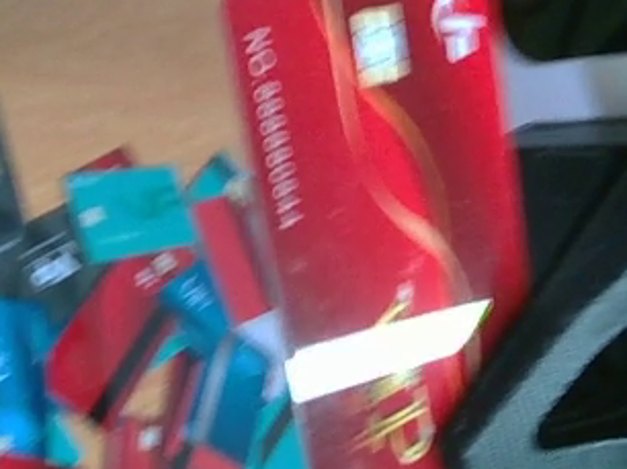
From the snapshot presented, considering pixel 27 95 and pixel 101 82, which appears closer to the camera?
pixel 27 95

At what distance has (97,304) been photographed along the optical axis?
45.0 cm

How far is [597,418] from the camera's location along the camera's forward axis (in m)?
0.159

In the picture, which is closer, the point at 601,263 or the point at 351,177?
the point at 351,177

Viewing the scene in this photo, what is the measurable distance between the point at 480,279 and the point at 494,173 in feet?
0.060

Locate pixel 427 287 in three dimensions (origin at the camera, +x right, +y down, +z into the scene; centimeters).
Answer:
(1.8, 0.9, 13.1)

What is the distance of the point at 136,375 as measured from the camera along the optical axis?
1.493 ft

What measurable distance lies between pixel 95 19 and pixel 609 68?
401 millimetres

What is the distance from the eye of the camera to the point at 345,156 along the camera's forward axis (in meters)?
0.120

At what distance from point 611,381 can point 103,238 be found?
349 millimetres

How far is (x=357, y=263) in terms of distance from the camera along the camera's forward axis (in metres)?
0.122

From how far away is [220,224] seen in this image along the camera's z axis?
0.543 metres

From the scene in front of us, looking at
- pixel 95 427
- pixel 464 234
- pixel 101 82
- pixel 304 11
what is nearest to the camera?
pixel 304 11

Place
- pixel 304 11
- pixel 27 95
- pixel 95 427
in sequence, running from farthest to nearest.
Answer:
pixel 27 95 → pixel 95 427 → pixel 304 11

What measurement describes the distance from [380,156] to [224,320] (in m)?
0.406

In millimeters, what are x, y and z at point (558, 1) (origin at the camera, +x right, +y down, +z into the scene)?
(51, -48, 168)

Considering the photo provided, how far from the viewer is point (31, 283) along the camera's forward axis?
0.423 meters

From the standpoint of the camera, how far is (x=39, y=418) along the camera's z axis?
40.5 cm

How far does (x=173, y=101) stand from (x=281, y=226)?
1.477 ft

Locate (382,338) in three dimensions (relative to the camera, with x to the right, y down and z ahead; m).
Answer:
(0.011, 0.016, 0.126)

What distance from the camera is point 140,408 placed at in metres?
0.452

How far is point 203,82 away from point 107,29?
82mm

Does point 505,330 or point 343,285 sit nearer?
point 343,285
